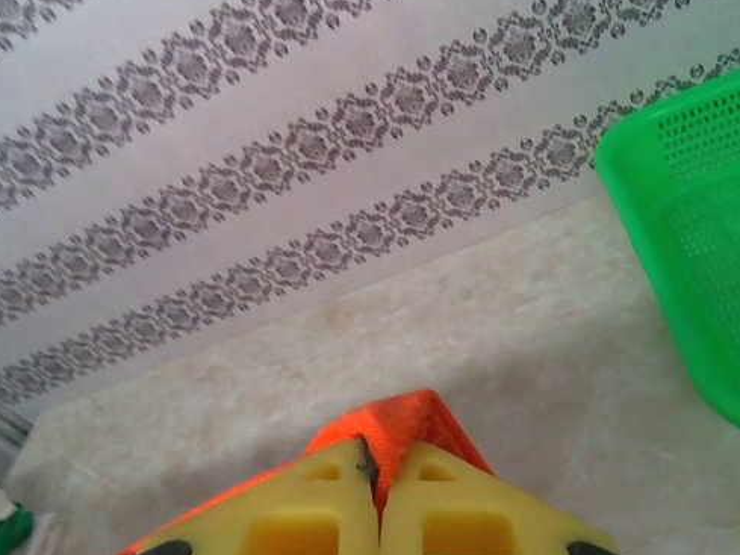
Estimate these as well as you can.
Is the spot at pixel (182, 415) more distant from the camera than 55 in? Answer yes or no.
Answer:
no
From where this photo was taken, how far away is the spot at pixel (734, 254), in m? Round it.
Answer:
roughly 0.52 m
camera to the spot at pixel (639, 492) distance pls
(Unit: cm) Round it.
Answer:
roughly 43 cm
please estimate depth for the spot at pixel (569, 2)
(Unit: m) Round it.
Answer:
roughly 0.54 m
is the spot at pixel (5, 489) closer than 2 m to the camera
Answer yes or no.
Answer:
yes
